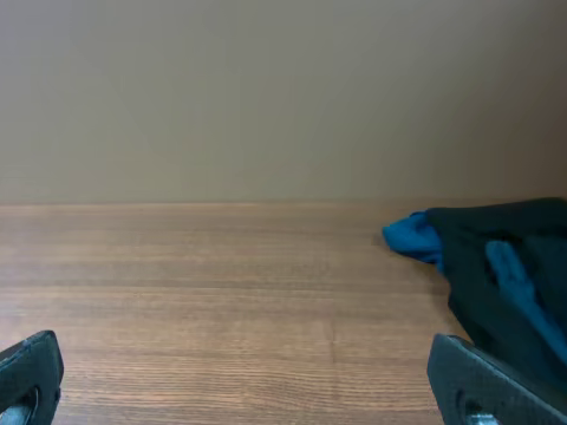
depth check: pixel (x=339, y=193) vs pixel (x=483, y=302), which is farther Probably pixel (x=339, y=193).
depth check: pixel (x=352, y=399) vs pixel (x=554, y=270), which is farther Probably pixel (x=554, y=270).
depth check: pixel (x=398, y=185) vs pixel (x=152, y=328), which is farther Probably pixel (x=398, y=185).
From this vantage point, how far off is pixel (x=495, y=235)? That's 44.0 cm.
